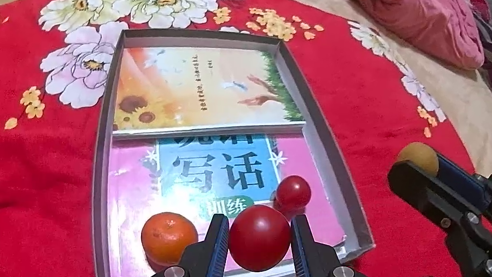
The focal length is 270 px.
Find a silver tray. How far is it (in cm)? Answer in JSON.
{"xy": [335, 156], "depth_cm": 27.0}
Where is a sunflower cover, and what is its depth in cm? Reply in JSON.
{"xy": [198, 89], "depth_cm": 28.5}
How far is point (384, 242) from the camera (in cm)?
25.2
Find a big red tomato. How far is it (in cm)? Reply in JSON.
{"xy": [260, 239], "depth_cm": 10.9}
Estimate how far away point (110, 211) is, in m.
0.193
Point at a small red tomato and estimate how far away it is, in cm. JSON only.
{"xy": [294, 192], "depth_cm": 22.9}
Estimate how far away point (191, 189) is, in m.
0.227
